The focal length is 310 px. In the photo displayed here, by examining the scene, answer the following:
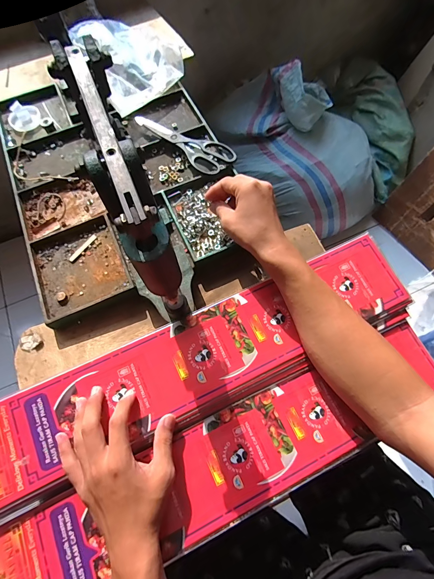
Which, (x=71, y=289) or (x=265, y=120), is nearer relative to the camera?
(x=71, y=289)

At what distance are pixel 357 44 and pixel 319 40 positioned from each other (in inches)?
7.63

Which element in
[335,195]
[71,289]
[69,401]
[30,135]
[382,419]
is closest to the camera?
[382,419]

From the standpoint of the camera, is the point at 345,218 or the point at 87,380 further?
the point at 345,218

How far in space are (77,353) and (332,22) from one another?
5.102ft

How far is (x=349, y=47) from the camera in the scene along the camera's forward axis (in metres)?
1.326

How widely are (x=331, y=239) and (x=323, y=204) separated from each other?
0.273 metres

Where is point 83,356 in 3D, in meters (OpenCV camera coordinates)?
(-0.189, 0.094, 0.432)

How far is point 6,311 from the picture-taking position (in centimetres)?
131.6

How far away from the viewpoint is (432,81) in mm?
1198

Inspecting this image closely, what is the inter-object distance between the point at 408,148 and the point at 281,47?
67.6 cm

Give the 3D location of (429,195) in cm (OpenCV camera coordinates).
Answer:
(81.6, -36.1, 117.7)

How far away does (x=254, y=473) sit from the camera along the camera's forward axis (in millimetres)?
362

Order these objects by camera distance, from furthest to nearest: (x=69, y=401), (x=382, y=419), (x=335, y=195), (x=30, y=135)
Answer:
(x=335, y=195) → (x=30, y=135) → (x=69, y=401) → (x=382, y=419)

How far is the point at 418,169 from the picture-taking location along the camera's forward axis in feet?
3.835

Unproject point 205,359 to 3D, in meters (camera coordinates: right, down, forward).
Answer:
(-0.014, 0.089, 0.394)

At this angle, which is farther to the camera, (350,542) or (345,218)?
(345,218)

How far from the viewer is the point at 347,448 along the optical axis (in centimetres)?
37.6

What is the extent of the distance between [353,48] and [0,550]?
73.19 inches

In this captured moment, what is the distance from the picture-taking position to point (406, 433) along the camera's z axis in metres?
0.312

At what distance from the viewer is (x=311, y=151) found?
44.00 inches

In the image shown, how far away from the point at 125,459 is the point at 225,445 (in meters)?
0.119

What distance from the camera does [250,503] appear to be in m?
0.352
